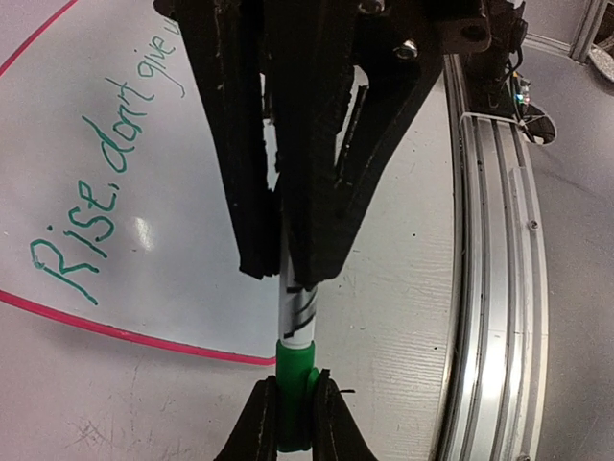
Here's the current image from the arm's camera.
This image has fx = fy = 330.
[request] Which one is less deep in the scene, the surface at column 222, row 341 or the surface at column 390, row 310?
(1) the surface at column 222, row 341
(2) the surface at column 390, row 310
[reply] (1)
[request] Give the range difference of the surface at column 193, row 202 relative to the surface at column 74, row 218.
(1) 3.0 inches
(2) 1.4 inches
[reply] (1)
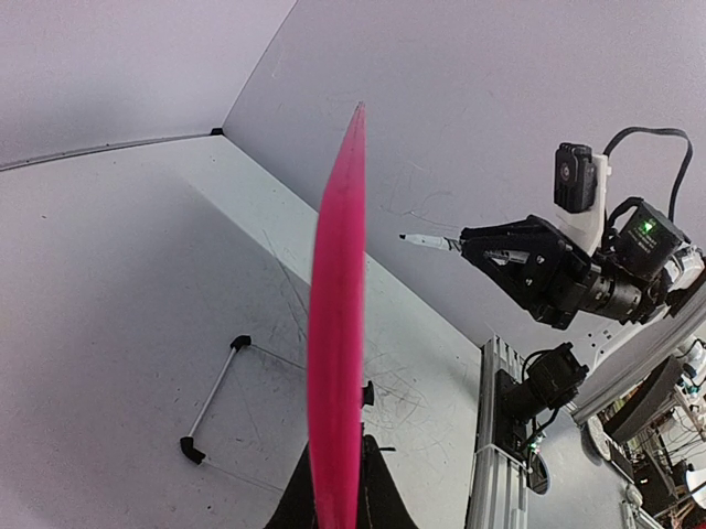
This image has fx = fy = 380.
[request] Which one is less deep in the scene, the surface at column 116, row 211 or the surface at column 231, row 93?
(1) the surface at column 116, row 211
(2) the surface at column 231, row 93
[reply] (1)
